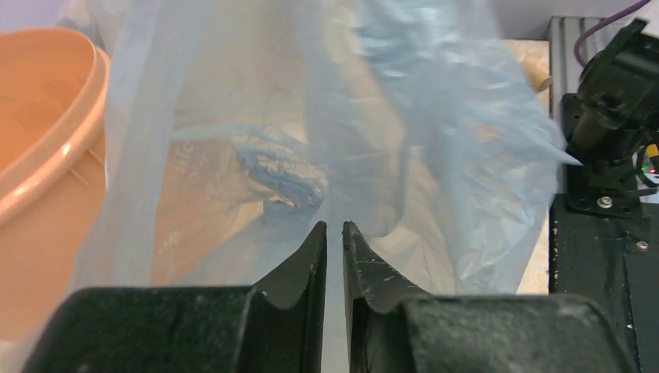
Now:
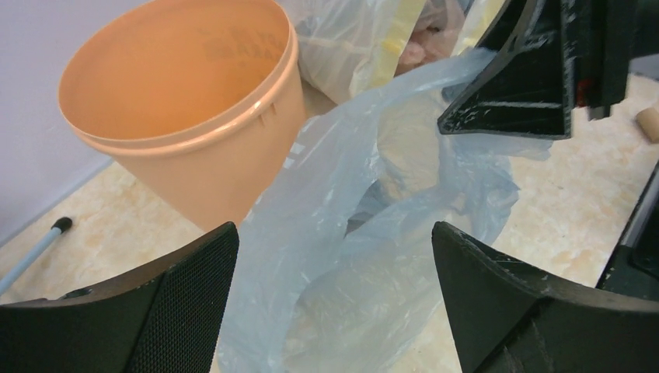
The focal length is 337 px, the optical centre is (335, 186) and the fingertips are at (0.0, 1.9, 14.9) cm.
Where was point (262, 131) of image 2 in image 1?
[87, 192]
